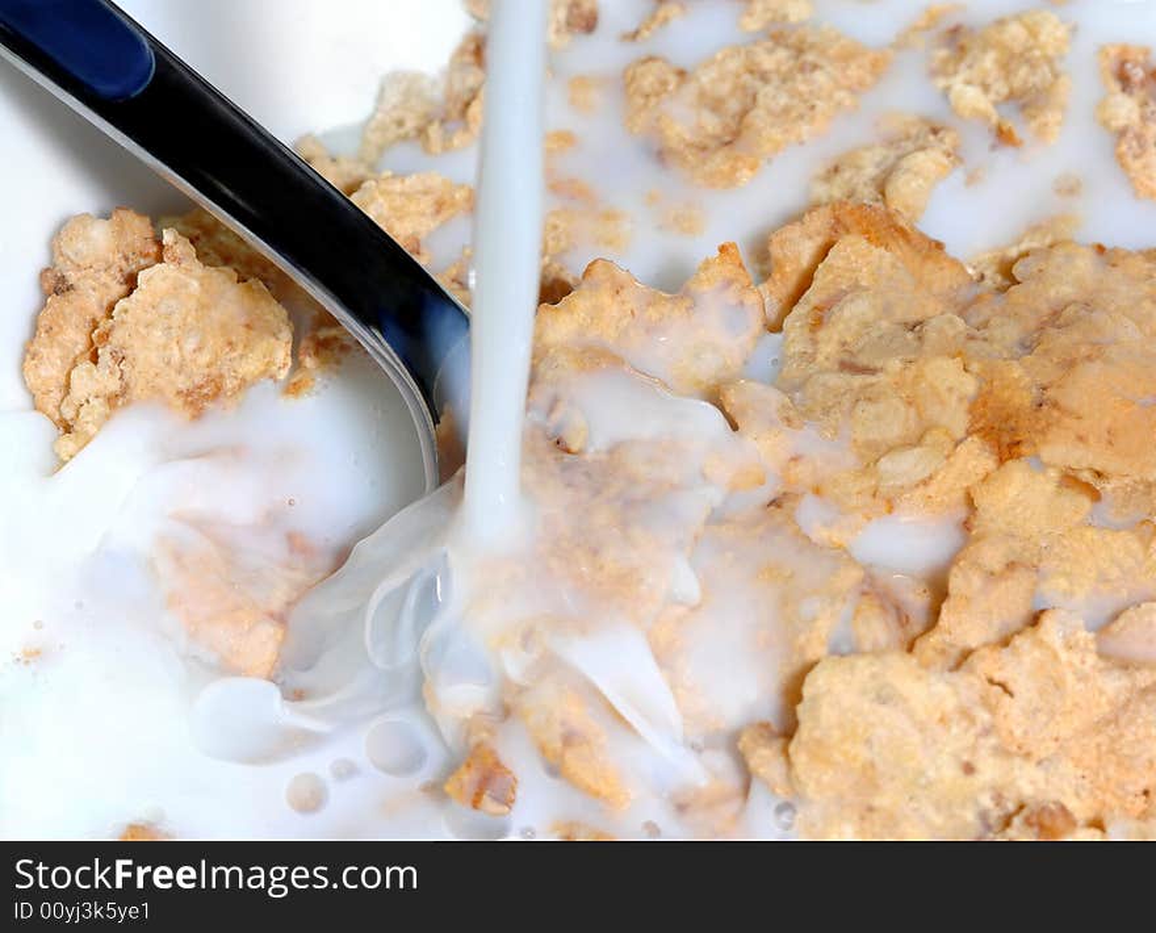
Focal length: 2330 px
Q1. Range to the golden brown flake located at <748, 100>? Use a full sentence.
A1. The golden brown flake located at <748, 100> has a depth from the camera of 8.6 inches.

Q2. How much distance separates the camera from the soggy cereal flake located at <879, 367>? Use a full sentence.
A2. The camera is separated from the soggy cereal flake located at <879, 367> by 7.7 inches.

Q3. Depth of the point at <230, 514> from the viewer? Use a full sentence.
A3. In camera coordinates, the point at <230, 514> has a depth of 7.9 inches.

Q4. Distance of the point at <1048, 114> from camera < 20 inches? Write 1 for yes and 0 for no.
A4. 1

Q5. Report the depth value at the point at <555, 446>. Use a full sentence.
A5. Looking through the camera, the point at <555, 446> is about 7.6 inches away.

